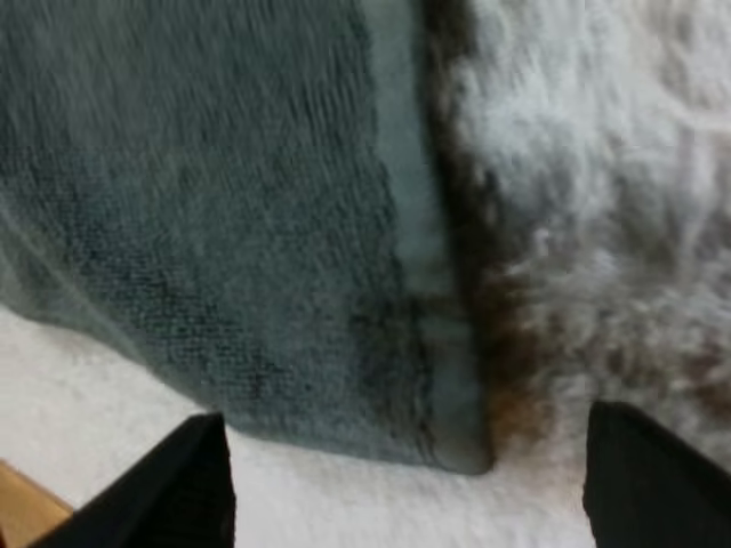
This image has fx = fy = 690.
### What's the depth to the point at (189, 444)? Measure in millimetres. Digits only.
95

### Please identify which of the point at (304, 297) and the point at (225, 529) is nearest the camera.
point at (225, 529)

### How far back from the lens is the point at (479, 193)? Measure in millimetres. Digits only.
120

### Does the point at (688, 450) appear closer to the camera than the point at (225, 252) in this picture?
Yes

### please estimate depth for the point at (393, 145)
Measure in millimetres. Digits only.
121

